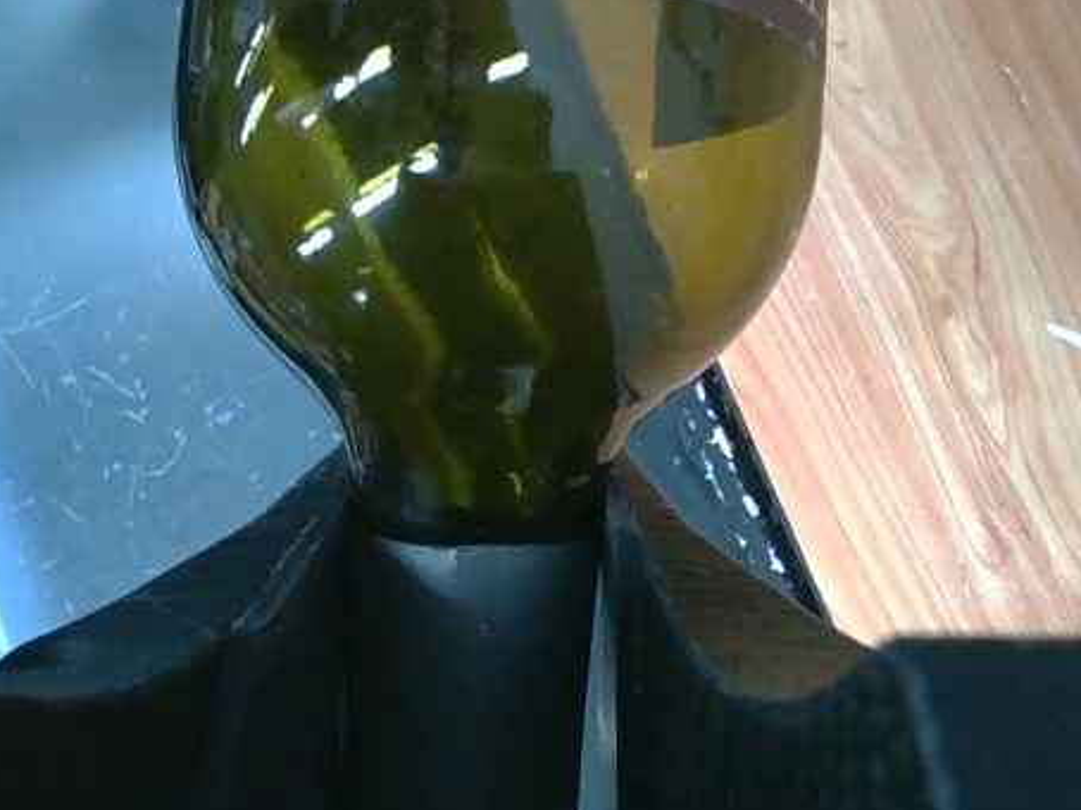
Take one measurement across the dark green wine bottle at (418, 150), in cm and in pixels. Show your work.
Real size ≈ 6.5 cm
Edge pixels: (182, 150), (817, 150)
Size in the image = 817 - 182 = 635 px
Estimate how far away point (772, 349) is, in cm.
33.8
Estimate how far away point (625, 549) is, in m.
0.101
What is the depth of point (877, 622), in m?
0.327
